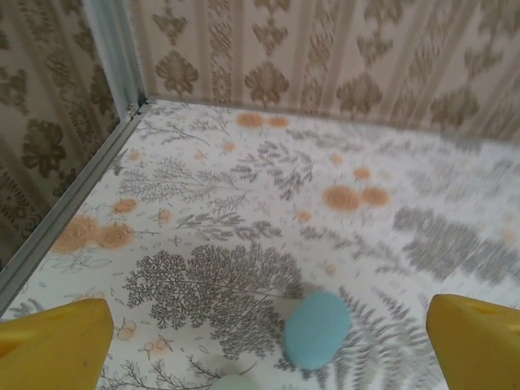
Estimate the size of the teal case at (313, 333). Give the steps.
Real size ≈ 6.2 cm
Endpoints: (293, 363), (340, 297)
Apparent size = √((340 - 293)² + (363 - 297)²) = 81 px
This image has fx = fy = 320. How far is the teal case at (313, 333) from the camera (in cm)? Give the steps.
Distance from the camera = focal length · real size / apparent size = 320 · 6.2 / 81 = 24.5 cm
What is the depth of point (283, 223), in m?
0.332
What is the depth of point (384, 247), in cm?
31.8
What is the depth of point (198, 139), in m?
0.421
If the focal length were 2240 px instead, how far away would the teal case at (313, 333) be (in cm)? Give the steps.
Distance from the camera = focal length · real size / apparent size = 2240 · 6.2 / 81 = 171.5 cm
